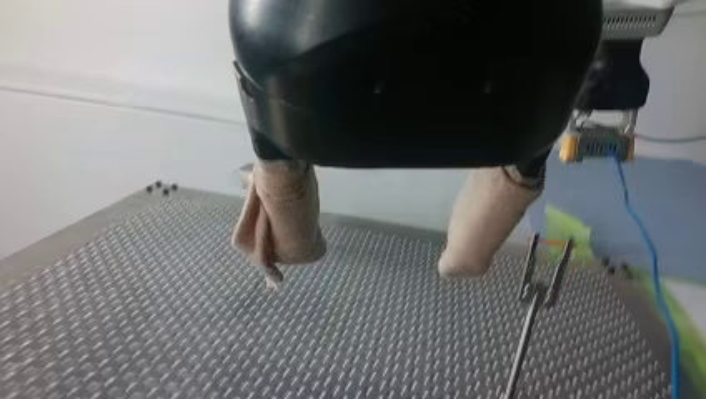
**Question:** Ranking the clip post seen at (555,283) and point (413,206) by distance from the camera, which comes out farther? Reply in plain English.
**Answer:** Between point (413,206) and the clip post seen at (555,283), the one that lies farther from the camera is point (413,206).

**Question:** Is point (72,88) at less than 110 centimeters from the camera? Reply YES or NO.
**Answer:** NO

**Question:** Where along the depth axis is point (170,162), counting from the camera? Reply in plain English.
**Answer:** The distance from the camera to point (170,162) comes out to 134.2 centimeters.

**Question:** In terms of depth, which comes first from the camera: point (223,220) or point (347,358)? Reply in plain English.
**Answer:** Of point (223,220) and point (347,358), the shallower in depth is point (347,358).

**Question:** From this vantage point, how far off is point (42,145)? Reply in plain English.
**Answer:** Point (42,145) sits 139.1 centimeters from the camera.

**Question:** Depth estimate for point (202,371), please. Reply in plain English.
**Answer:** Measured from the camera, point (202,371) is 46.7 centimeters away.

